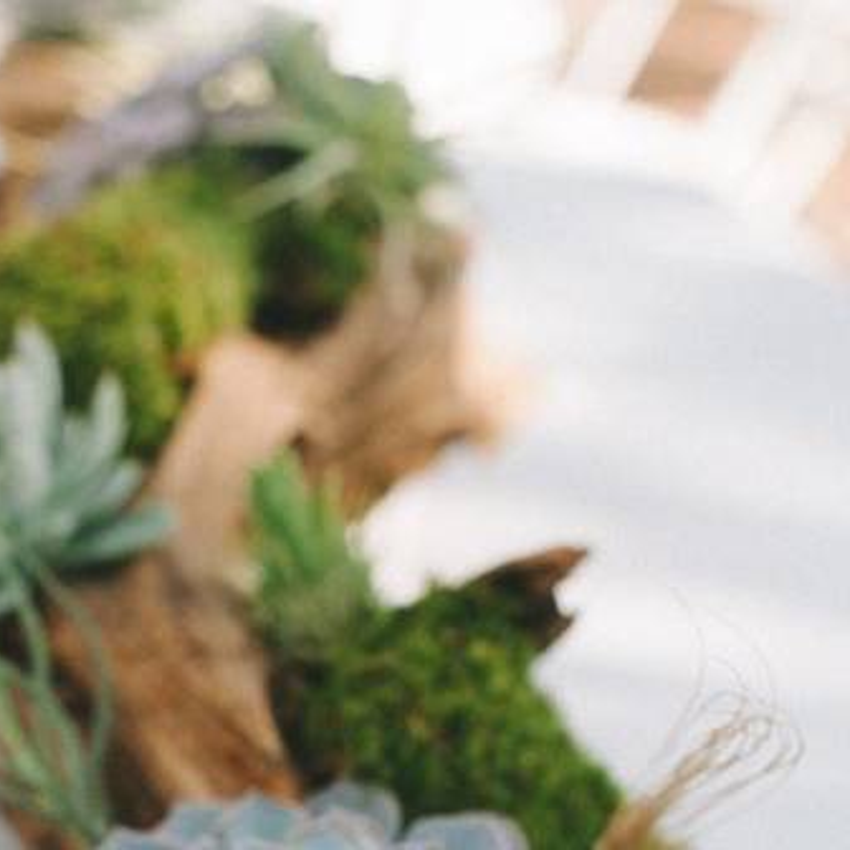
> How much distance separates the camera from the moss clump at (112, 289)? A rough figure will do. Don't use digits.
one hundred eight centimetres
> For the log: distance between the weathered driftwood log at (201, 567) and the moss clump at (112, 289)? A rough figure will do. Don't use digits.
twelve centimetres
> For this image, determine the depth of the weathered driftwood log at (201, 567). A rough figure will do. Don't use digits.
one hundred centimetres
